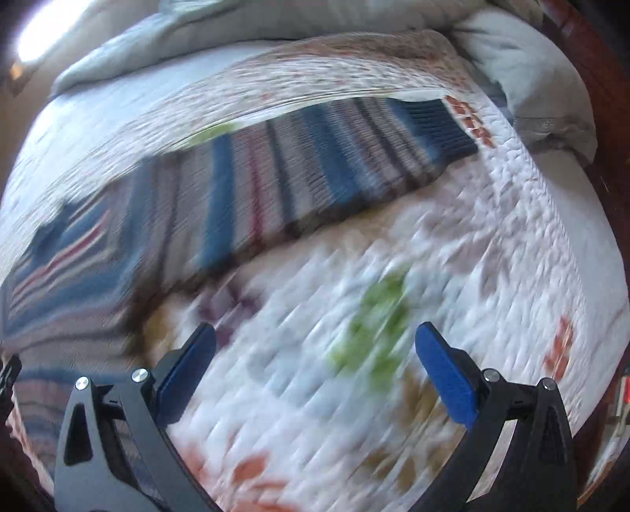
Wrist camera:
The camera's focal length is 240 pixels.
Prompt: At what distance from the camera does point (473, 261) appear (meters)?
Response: It's roughly 0.191 meters from the lens.

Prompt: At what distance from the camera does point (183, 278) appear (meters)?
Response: It's roughly 0.177 meters from the lens.

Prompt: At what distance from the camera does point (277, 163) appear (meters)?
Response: It's roughly 0.211 meters from the lens.

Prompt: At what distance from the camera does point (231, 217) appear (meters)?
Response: It's roughly 0.194 meters from the lens.

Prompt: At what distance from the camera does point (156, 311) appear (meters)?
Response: It's roughly 0.179 meters from the lens.

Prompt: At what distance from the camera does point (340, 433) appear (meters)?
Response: It's roughly 0.149 meters from the lens.

